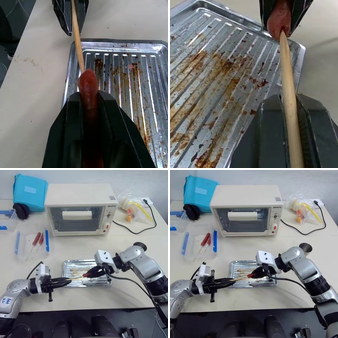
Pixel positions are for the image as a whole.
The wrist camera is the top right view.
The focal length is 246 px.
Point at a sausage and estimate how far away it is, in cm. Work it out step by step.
Position in the image: (280, 13)
Opposite edges: (271, 13), (291, 15)
Span in the image = sqrt((291 - 271)**2 + (15 - 13)**2) = 20 px
True span ~ 1.4 cm
Distance from the camera = focal length * true span / span in the image = 246 * 1.4 / 20 = 17.2 cm
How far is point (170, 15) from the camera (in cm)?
24.2
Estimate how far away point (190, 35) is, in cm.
24.0
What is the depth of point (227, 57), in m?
0.232
